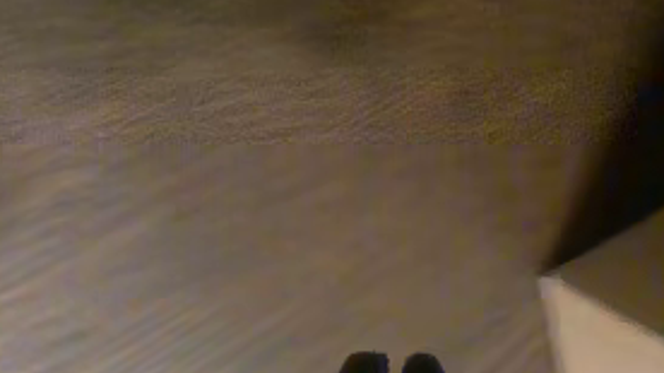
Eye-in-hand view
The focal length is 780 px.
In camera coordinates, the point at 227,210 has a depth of 0.129 m.
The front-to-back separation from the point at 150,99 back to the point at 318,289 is 0.021 m.
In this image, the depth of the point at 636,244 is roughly 0.165 m.
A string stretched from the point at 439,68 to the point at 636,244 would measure 0.063 m.
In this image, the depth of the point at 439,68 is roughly 0.138 m.
